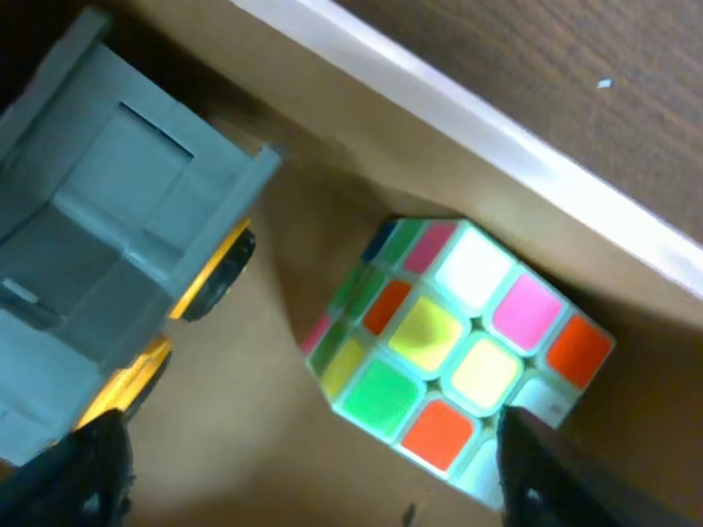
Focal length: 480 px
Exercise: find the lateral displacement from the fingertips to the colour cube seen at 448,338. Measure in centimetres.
Lining my fingers up with the colour cube seen at 448,338 takes a sideways move of 3.7 centimetres to the right.
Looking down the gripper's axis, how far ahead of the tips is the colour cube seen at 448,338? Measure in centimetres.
Projected onto the approach axis, the distance from the fingertips to the colour cube seen at 448,338 comes to 2.8 centimetres.
